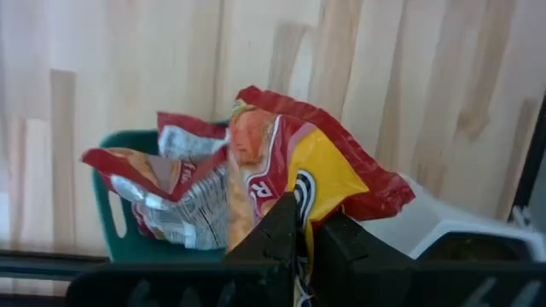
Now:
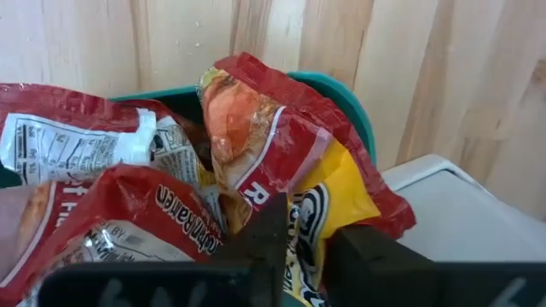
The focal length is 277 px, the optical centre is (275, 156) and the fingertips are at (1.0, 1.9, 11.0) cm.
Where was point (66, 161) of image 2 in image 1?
[189, 150]
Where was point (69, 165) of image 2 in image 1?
[190, 151]
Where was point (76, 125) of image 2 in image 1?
[195, 134]
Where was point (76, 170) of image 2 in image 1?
[193, 154]
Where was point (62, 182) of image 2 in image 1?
[186, 159]
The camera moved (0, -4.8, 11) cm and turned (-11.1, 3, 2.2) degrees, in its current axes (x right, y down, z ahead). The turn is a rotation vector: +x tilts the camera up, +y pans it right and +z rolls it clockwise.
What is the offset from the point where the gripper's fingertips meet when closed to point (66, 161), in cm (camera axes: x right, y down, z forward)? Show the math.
In image 1: (189, 150)
Lens distortion: small
With the camera's turn undone = (189, 150) rotated by (11.1, -3, -2.2) degrees = (169, 99)
Shift in x = 169 - 66 = 103 px
Pixels from centre = 169 - 275 = -106 px
Depth = (focal length × move right - pixels from centre × move ahead) / shift = (277 × 0 - (-106) × 11) / 103 = (0 - (-1166)) / 103 = 1166 / 103 = 11.3 cm
Right of the camera = (x - centre x) × depth / focal length = (66 - 275) × 11.3 / 277 = -8.5 cm
Down from the camera = (y - centre y) × depth / focal length = (161 - 156) × 11.3 / 277 = 0.2 cm
From the fingertips = (right, down, depth) - fingertips = (-8.5, 0.2, 11.3) - (1.0, 1.9, 11.0) = (-9.5, -1.7, 0.3) cm
Would the fingertips close on that exact spot? no
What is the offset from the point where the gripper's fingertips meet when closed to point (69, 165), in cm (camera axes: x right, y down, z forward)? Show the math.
In image 1: (190, 151)
Lens distortion: small
With the camera's turn undone = (190, 151) rotated by (11.1, -3, -2.2) degrees = (171, 100)
Shift in x = 171 - 69 = 102 px
Pixels from centre = 171 - 275 = -104 px
Depth = (focal length × move right - pixels from centre × move ahead) / shift = (277 × 0 - (-104) × 11) / 102 = (0 - (-1144)) / 102 = 1144 / 102 = 11.2 cm
Right of the camera = (x - centre x) × depth / focal length = (69 - 275) × 11.2 / 277 = -8.3 cm
Down from the camera = (y - centre y) × depth / focal length = (165 - 156) × 11.2 / 277 = 0.4 cm
From the fingertips = (right, down, depth) - fingertips = (-8.3, 0.4, 11.2) - (1.0, 1.9, 11.0) = (-9.3, -1.5, 0.2) cm
Would the fingertips close on that exact spot? no
